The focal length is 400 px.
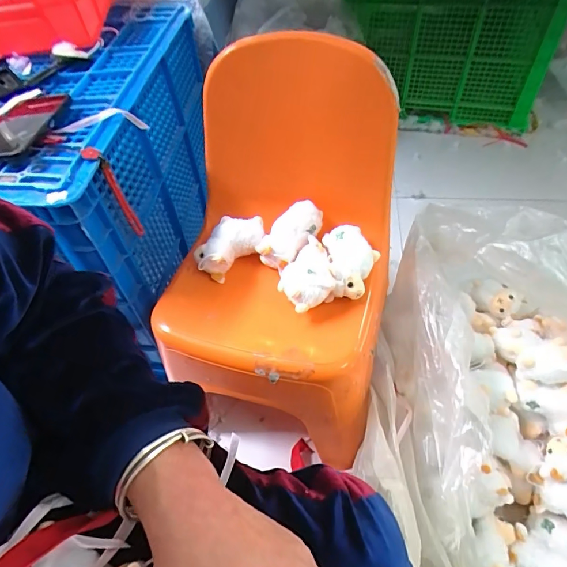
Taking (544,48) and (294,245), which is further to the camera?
(544,48)

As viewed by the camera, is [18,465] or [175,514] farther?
[18,465]

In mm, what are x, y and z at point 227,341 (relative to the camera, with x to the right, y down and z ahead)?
(-80, 82, 574)

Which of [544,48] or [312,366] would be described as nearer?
[312,366]

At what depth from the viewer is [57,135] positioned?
542mm

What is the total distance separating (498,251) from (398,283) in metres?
0.189

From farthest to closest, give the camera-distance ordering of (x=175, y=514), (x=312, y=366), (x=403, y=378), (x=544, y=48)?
1. (x=544, y=48)
2. (x=403, y=378)
3. (x=312, y=366)
4. (x=175, y=514)

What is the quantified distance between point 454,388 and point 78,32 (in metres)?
0.820

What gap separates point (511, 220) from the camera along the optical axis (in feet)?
2.421

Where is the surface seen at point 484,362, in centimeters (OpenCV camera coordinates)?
(35.9, 14.1, 72.0)

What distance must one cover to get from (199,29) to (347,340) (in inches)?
26.73

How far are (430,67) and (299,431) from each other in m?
1.250

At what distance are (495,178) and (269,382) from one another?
4.238 feet

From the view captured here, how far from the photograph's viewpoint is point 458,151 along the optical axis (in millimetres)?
1384

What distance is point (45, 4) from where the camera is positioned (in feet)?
2.113

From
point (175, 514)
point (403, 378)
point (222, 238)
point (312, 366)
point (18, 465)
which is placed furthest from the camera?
point (403, 378)

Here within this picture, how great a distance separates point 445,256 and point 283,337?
1.508ft

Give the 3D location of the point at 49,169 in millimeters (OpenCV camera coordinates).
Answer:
(-290, -142, 501)

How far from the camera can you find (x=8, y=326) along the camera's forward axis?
0.269 metres

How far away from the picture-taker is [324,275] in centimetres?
57.0

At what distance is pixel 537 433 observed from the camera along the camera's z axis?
690mm

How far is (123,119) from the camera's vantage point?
580mm

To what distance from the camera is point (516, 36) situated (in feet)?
3.999
